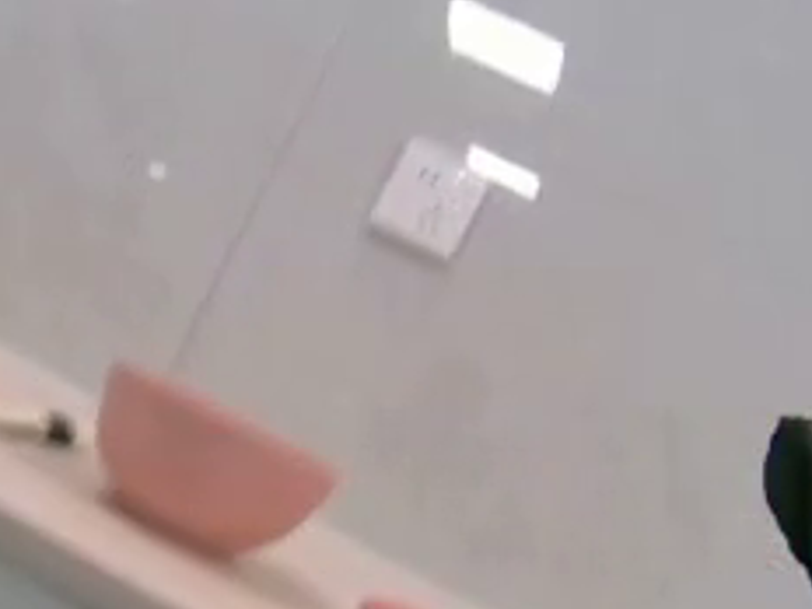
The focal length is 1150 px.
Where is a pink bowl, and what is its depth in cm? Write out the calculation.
Location: (211, 481)
Edges: (100, 424), (300, 524)
Size in pixels = √((300 − 100)² + (524 − 424)²) = 224 px
Physical size ≈ 12.3 cm
Depth = focal length × physical size / size in pixels = 1150 × 12.3 / 224 = 63.1 cm
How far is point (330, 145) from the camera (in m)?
1.078
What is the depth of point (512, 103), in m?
1.042
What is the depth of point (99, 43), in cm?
112.7
